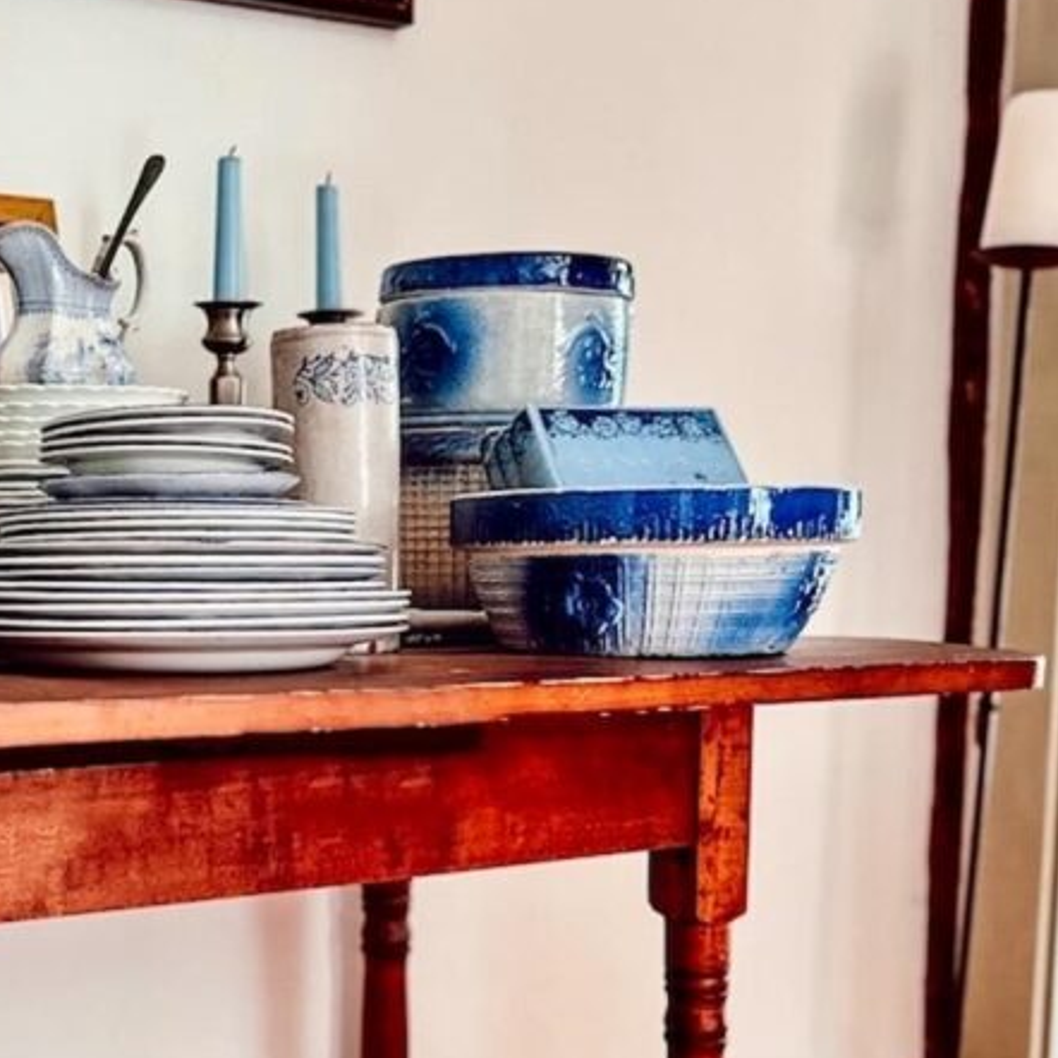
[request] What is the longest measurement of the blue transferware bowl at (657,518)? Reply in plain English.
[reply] around 26 centimetres
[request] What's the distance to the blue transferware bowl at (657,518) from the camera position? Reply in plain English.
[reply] Depth: 167 centimetres.
